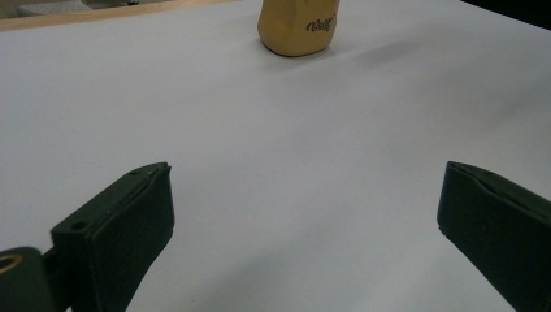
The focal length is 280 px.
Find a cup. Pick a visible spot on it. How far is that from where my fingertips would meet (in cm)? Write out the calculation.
Where the fingertips would meet: pixel (299, 174), depth ≈ 11.4 cm
Cup: pixel (295, 29), depth ≈ 27.7 cm
Forward = object depth - fingertip depth = 27.7 - 11.4 = 16.3 cm
Right of the fingertips ≈ 1.0 cm
Down from the fingertips ≈ -13.2 cm
Total distance = sqrt(forward^2 + right^2 + down^2) = sqrt(16.3^2 + 1.0^2 + (-13.2)^2) = 21.0 cm
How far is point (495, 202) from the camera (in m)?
0.071
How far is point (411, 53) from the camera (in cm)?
33.8
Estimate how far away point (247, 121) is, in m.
0.220
